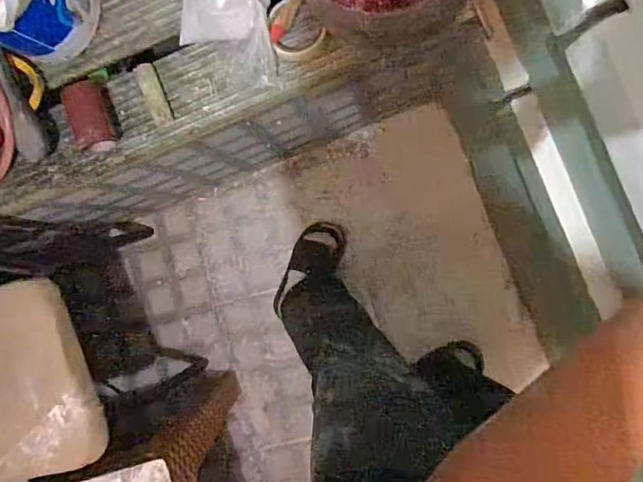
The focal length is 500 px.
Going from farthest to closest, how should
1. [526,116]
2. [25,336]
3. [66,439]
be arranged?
[25,336] > [66,439] > [526,116]

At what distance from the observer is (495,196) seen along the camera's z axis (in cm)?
122.5

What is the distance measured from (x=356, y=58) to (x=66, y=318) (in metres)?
0.706

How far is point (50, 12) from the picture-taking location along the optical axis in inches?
26.33

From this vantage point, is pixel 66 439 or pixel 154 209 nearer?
pixel 66 439

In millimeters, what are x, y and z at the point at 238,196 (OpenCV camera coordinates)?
(-223, -120, 1309)

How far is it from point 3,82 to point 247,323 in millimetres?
813

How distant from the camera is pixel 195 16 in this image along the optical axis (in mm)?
699

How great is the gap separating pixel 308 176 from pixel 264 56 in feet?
1.935

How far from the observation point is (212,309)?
4.412 feet

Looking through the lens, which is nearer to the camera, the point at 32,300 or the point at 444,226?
the point at 32,300

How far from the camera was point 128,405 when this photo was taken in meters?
1.080

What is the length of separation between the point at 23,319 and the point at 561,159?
1047 millimetres

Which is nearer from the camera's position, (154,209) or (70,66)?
(70,66)

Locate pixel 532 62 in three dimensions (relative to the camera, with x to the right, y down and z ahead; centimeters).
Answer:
(30.0, -25.7, 72.5)

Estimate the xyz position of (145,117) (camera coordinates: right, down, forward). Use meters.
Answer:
(-0.294, -0.206, 0.802)

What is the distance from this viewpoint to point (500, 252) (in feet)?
4.092

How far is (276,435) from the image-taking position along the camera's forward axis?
133.3 cm

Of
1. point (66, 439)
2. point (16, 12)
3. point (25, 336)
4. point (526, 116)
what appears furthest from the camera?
point (25, 336)

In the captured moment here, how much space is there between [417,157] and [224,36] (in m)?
0.679

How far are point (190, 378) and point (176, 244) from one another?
0.346 meters

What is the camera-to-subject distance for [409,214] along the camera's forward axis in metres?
1.280

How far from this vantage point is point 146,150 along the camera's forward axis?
2.610 feet
